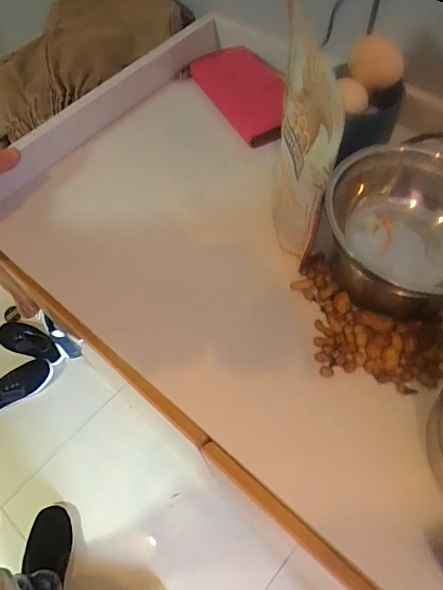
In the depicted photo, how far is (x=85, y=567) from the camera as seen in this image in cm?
98.4

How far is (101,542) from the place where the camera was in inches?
41.25

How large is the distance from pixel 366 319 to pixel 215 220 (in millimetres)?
213

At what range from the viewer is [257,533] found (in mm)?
1017

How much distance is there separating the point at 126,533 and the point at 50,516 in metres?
0.194

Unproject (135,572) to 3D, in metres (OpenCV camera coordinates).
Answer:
(-0.199, 0.643, 0.996)

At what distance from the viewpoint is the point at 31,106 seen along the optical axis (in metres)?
0.654

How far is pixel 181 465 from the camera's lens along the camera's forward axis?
1110mm

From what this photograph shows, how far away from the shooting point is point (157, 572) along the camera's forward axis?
1.008 metres

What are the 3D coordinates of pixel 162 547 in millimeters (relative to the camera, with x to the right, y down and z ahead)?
(-143, 610, 1037)

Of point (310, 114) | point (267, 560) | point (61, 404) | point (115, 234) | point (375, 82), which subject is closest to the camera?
point (310, 114)

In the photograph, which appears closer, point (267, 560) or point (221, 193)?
point (221, 193)

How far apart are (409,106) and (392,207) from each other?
5.43 inches

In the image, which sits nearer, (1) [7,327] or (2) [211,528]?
(2) [211,528]

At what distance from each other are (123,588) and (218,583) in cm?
21.7

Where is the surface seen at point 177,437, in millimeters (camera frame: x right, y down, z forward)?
(-116, 374, 1124)

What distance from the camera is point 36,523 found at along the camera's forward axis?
1.049 meters

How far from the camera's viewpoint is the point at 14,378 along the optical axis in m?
1.213

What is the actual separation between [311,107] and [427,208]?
0.419ft

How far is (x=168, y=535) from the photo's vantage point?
1.050 meters

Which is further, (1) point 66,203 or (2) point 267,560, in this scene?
(2) point 267,560

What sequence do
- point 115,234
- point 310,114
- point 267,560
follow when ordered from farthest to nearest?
1. point 267,560
2. point 115,234
3. point 310,114

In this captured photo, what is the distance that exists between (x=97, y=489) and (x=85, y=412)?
210 millimetres
